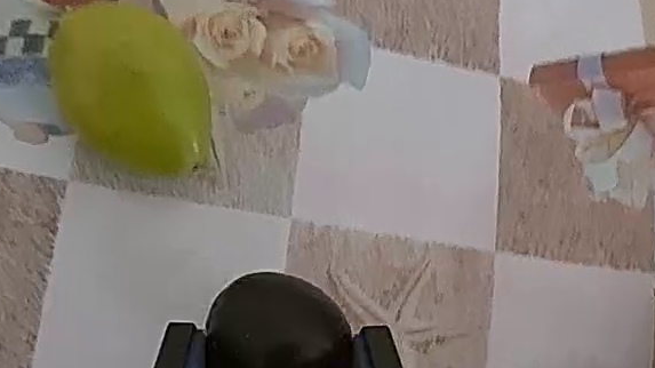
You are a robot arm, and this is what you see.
Looking at the green fruit seen at 127,73, how wide is it? Answer in inches. Return JSON. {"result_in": 1.6}
What's the length of the vector from the dark fruit seen at 279,336 to the green fruit seen at 127,73? Answer in inches. Return JSON. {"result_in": 3.5}
what is distance of the dark fruit seen at 279,336 to the camera
Answer in inches. Return JSON. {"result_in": 4.5}
